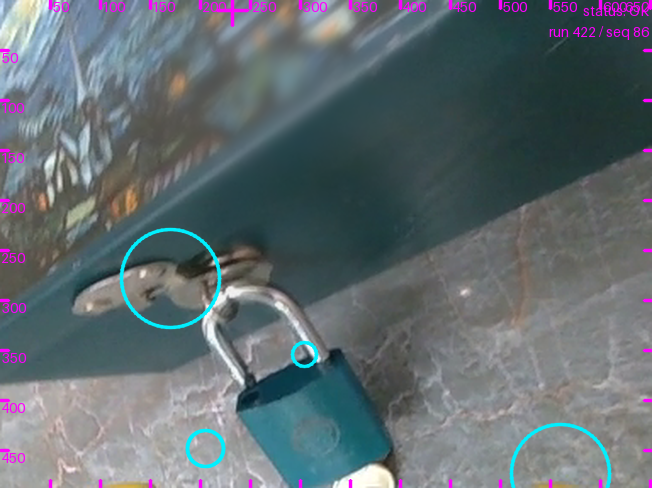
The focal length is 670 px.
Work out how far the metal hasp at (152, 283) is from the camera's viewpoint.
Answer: 108 mm
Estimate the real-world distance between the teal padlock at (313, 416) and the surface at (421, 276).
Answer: 40 mm
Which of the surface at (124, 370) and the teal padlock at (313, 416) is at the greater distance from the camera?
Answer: the surface at (124, 370)
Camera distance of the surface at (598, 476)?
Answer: 120 mm
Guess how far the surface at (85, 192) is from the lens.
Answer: 101 mm
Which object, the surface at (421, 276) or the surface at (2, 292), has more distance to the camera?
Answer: the surface at (421, 276)
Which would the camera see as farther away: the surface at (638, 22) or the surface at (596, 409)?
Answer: the surface at (596, 409)
